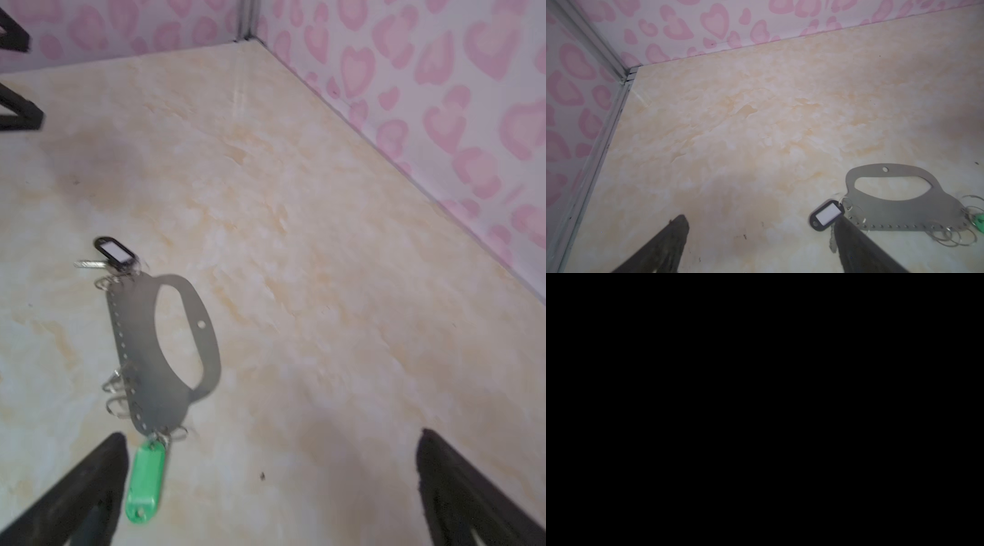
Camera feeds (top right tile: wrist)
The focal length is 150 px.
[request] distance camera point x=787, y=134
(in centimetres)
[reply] Looks like 27.3 cm.
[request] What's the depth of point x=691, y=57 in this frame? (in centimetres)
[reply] Maybe 45.2 cm.
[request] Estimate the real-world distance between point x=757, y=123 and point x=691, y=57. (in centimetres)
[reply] That's roughly 32.1 cm.
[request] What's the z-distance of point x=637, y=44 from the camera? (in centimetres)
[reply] Estimated at 40.3 cm.
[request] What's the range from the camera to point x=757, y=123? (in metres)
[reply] Depth: 0.289 m.
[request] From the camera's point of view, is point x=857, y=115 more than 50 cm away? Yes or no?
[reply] no
